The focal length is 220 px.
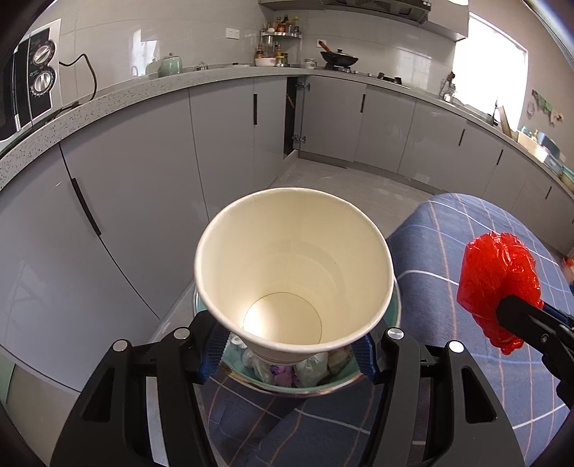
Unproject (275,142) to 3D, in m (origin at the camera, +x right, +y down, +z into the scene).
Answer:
(-0.070, -0.551, 1.225)

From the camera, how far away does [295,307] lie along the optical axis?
0.137 metres

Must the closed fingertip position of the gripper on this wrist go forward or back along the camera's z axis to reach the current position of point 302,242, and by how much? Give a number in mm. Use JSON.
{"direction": "back", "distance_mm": 18}

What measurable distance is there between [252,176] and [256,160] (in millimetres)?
89

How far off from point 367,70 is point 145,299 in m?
2.333

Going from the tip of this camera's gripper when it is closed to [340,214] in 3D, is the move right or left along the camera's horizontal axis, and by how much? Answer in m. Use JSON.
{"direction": "right", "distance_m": 0.024}

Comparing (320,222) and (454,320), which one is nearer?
(320,222)

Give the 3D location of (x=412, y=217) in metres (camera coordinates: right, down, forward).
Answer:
(0.200, -0.030, 0.311)

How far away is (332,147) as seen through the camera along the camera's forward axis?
168.8 centimetres

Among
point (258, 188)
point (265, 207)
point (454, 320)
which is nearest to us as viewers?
point (265, 207)

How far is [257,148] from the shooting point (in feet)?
3.415

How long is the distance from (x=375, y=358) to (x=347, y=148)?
1.810 m

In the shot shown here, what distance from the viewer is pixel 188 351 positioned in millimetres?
67

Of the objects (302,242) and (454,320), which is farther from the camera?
(454,320)

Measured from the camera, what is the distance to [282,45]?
161.1 cm

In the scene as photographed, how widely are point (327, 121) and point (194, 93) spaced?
128.3 centimetres

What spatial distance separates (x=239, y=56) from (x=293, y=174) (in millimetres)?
1111

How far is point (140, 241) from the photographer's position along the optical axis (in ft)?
1.703

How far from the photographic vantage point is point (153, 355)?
0.210 feet

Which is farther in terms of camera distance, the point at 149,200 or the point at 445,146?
the point at 445,146

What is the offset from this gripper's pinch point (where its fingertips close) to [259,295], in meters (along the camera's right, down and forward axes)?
(-0.017, 0.002, 0.003)

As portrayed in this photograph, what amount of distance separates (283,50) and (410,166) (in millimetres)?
1670

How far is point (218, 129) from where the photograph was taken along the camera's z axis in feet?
2.285

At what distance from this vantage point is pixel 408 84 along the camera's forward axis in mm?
1483

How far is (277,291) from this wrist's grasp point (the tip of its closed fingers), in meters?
0.010

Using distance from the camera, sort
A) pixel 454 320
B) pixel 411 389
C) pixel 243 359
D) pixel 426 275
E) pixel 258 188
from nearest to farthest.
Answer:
pixel 411 389 < pixel 454 320 < pixel 426 275 < pixel 243 359 < pixel 258 188

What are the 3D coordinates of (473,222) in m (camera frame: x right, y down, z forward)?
(0.352, -0.026, 0.310)
